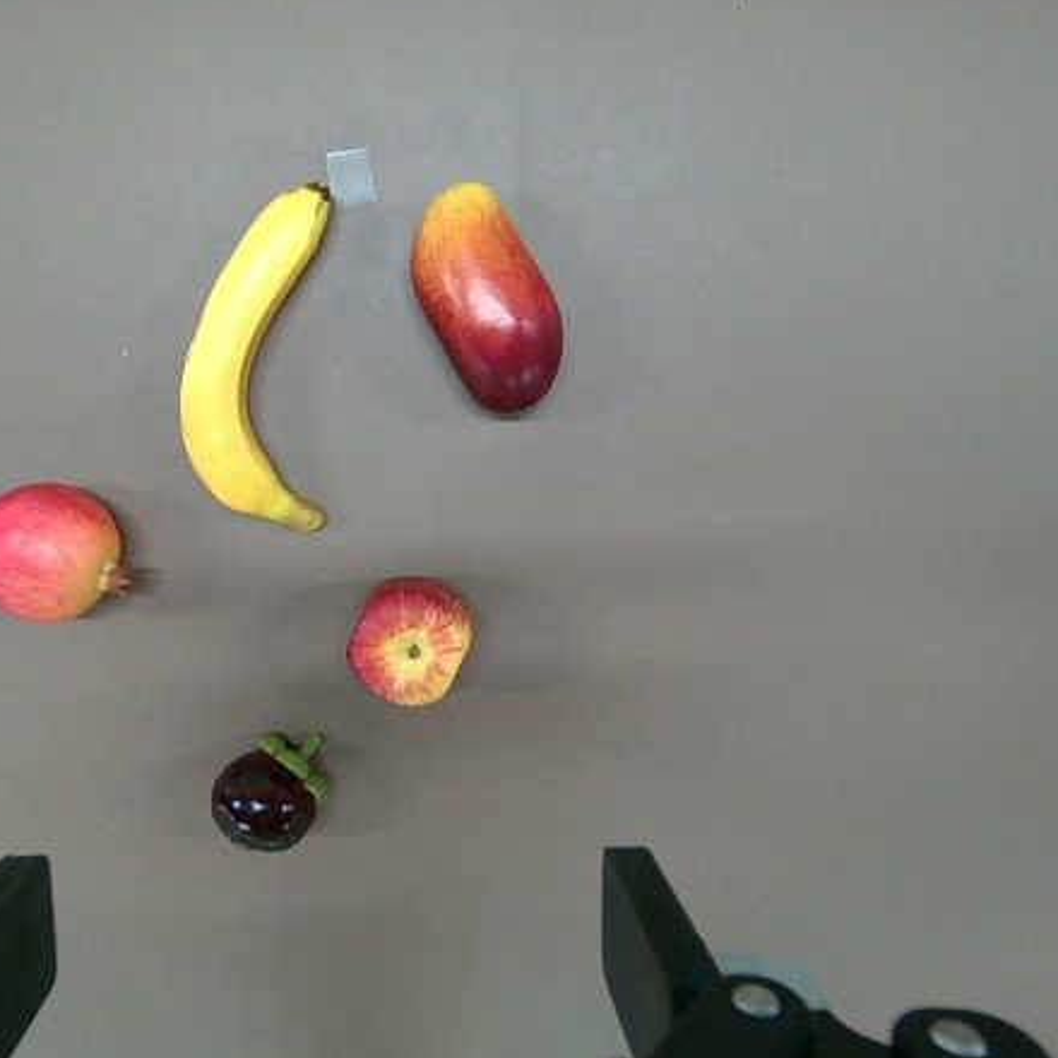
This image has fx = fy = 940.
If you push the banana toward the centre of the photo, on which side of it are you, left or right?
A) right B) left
B
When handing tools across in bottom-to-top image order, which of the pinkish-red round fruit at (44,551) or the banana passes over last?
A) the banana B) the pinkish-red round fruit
A
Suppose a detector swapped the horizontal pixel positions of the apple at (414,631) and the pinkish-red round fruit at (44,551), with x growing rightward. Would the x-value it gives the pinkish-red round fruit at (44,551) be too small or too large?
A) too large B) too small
A
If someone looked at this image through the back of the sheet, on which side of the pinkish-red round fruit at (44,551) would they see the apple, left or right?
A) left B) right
A
